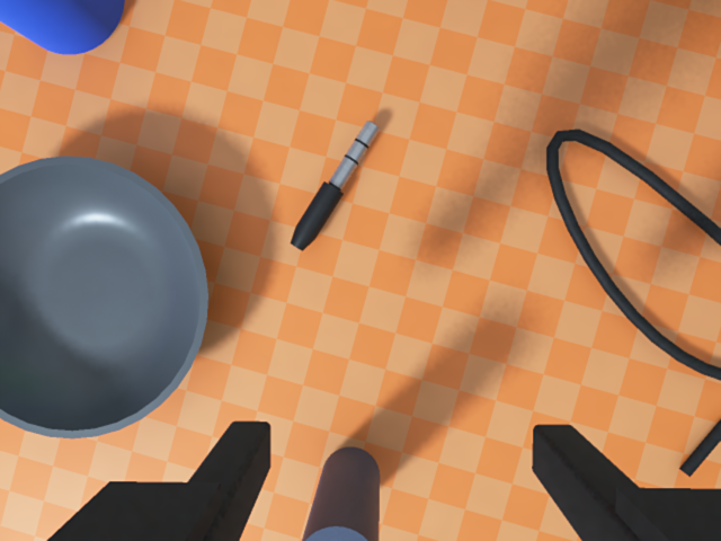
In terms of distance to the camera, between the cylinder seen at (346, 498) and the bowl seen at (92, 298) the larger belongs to the bowl.
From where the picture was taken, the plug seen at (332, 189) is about twenty-one centimetres away.
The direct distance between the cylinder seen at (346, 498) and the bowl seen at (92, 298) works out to thirteen centimetres.
